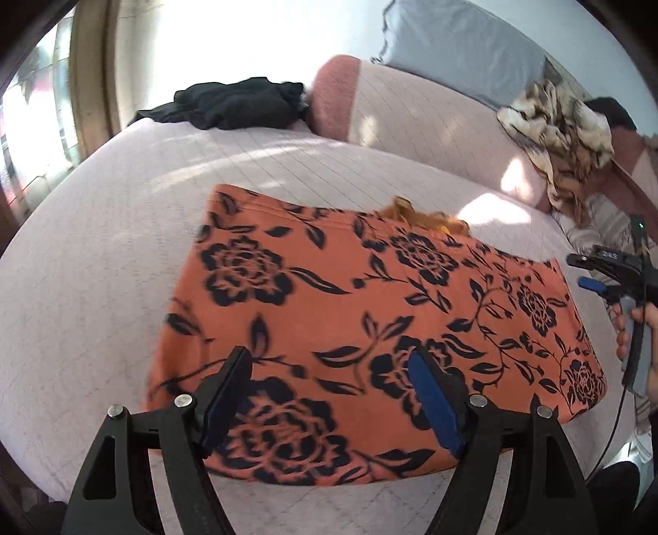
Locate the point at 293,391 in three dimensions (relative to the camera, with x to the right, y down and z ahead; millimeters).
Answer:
(-20, 63, 136)

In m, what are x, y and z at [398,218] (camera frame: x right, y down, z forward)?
(0.081, -0.073, 0.280)

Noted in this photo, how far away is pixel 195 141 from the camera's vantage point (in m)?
0.371

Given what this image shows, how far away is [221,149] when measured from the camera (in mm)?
363

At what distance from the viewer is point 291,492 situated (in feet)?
0.367

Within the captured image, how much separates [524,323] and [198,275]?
12.21 inches

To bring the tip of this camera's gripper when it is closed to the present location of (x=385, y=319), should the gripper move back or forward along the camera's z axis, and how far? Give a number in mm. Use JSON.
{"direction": "forward", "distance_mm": 53}

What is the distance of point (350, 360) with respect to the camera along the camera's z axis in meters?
0.156

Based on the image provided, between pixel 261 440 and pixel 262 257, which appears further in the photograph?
pixel 262 257

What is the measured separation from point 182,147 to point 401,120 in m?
0.461

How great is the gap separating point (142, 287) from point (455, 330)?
0.269 metres

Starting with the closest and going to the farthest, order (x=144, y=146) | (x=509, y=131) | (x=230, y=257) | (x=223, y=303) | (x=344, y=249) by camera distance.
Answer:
(x=223, y=303)
(x=230, y=257)
(x=344, y=249)
(x=144, y=146)
(x=509, y=131)

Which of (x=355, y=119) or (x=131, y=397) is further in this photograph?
(x=355, y=119)

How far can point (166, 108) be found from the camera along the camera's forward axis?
1.469 ft

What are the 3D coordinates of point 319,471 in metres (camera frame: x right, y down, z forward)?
(-0.004, 0.101, 0.107)

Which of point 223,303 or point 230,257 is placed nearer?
point 223,303

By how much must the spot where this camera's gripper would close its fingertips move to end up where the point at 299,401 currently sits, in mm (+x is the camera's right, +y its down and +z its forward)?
(-16, 34, 2)

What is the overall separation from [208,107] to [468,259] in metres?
0.558

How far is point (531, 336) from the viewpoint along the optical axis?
0.645 ft

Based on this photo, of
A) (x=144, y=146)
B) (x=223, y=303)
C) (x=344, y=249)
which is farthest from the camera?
(x=144, y=146)

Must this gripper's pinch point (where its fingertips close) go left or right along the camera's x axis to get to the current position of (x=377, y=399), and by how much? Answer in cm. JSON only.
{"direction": "right", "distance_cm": 3.0}

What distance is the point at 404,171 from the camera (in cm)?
43.2

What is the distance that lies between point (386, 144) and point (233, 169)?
0.363m

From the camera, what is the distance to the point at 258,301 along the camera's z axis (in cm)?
16.8

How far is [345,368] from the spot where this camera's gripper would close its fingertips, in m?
0.031

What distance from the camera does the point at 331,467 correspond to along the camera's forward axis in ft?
0.356

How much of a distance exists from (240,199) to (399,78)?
1.700ft
